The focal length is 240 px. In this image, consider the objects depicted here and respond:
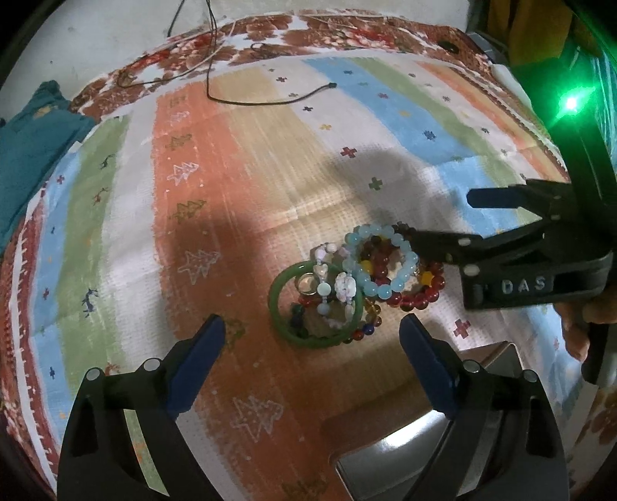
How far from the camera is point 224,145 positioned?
10.33 inches

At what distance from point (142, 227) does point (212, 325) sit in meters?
0.180

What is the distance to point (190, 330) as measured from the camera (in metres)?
0.169

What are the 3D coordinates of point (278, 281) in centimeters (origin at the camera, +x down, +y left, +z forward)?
(2.2, 2.8, 19.5)

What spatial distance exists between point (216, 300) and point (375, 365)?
0.457 feet

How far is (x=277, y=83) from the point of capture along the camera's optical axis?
0.336 metres

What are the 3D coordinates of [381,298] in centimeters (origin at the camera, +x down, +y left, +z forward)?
(3.5, -5.4, 17.8)

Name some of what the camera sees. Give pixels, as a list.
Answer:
- grey metal box (397,459)
- black cable (270,104)
- teal cloth (27,154)
- green bangle (278,308)
- light blue bead bracelet (376,287)
- pale stone strand (328,285)

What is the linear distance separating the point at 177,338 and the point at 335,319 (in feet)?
0.438

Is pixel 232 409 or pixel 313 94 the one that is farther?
pixel 313 94

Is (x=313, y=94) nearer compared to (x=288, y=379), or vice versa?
(x=288, y=379)

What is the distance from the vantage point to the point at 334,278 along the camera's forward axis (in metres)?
0.195

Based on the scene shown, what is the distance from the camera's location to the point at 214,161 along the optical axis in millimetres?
250

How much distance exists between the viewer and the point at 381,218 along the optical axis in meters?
0.226

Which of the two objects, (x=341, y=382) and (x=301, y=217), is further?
(x=301, y=217)

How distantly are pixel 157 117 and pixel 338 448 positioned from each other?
483 mm

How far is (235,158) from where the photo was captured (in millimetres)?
253

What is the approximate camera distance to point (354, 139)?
273mm
